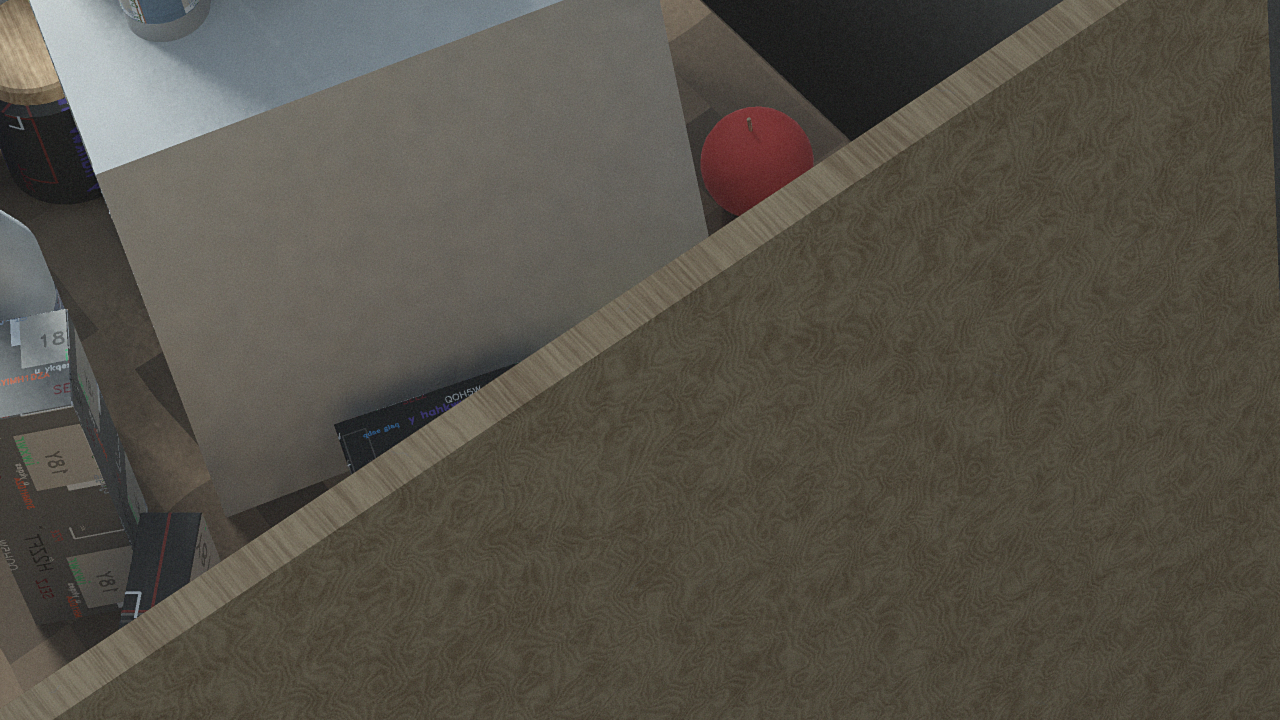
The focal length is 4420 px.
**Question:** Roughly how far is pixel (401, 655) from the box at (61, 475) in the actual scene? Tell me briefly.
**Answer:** Close to 0.48 m.

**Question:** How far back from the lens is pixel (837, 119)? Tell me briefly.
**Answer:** Pixel (837, 119) sits about 3.59 m away.

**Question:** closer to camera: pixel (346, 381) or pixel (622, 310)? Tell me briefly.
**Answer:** Pixel (622, 310) is nearer the lens.

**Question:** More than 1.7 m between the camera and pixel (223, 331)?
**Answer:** yes

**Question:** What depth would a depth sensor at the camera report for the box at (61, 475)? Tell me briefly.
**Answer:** The depth is 2.44 m.

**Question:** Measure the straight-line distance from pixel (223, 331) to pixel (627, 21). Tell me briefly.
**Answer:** Just about 0.29 m.

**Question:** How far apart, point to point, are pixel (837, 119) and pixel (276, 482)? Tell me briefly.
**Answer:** The distance is about 1.12 m.

